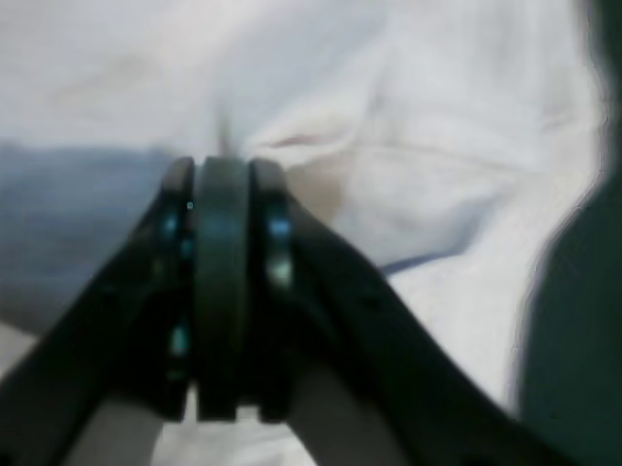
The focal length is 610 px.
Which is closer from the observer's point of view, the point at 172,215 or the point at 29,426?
the point at 29,426

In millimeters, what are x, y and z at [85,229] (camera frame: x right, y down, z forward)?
(-58, -1, 149)

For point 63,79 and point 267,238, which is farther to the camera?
point 63,79

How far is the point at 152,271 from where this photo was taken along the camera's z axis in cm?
8.5

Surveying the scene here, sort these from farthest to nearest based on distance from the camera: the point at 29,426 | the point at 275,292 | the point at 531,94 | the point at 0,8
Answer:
the point at 531,94
the point at 0,8
the point at 275,292
the point at 29,426

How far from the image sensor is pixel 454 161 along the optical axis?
184 mm

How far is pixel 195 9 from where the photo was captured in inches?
5.80

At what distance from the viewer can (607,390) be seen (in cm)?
23.6

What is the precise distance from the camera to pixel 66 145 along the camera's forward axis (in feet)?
0.471

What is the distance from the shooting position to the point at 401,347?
0.075 m

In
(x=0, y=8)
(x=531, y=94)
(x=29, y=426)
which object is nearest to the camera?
(x=29, y=426)

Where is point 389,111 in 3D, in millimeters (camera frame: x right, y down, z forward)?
(21, -33, 172)

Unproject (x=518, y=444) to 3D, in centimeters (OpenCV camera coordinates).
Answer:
(2.1, 2.1, 6.3)

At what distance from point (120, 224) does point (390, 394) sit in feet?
0.341

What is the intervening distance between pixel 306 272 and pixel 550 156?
0.133m

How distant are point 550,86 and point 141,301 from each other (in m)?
0.155

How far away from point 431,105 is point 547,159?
0.151 ft

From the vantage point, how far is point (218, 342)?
0.090 meters

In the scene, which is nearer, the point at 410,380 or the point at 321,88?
the point at 410,380

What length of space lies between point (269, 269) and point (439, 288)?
11.6cm

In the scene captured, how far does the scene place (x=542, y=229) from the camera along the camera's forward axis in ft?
0.671

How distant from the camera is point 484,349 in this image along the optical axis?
20.9 centimetres

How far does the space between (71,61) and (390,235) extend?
0.332ft
